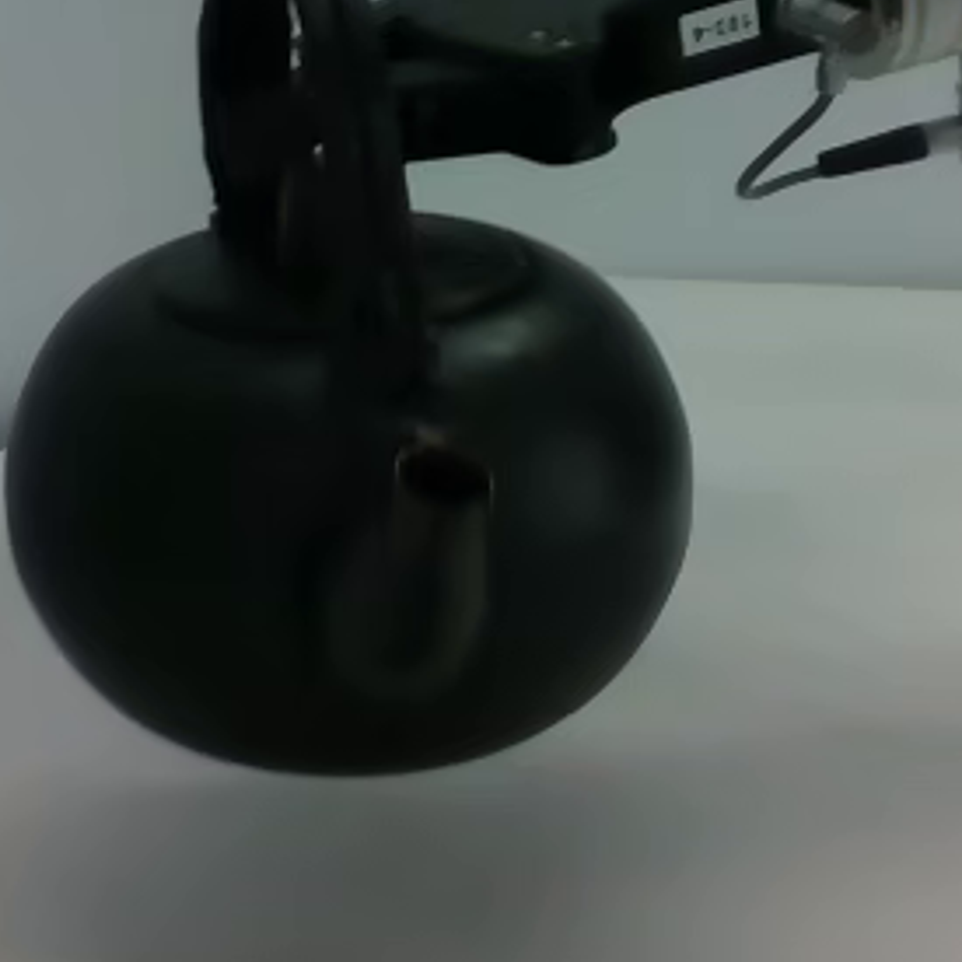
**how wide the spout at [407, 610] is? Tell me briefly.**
Something like 2.5 centimeters.

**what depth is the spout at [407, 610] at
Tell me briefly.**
About 35.4 centimeters.

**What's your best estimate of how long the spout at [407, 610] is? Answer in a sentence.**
That's around 4.4 centimeters.

